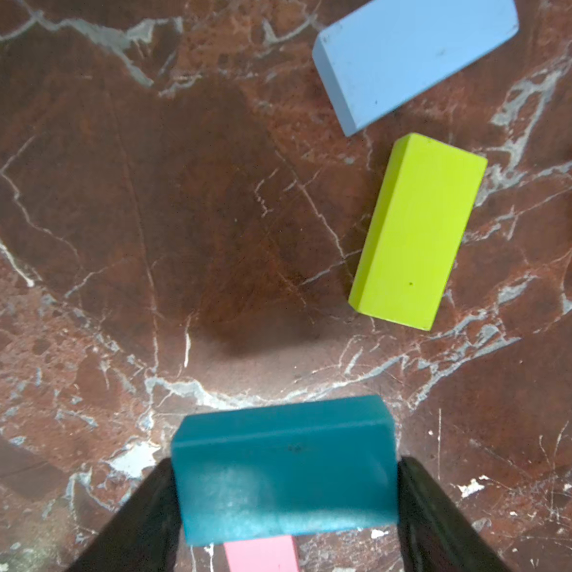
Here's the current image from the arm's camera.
The width of the lime block located at x=415, y=231 is 3.3 cm.
The camera depth at the teal block located at x=280, y=445 is 8.5 cm.
The distance between the lens and the lime block located at x=415, y=231 is 11.6 cm.
The Euclidean distance from the teal block located at x=280, y=445 to the lime block located at x=415, y=231 measures 8.1 cm.
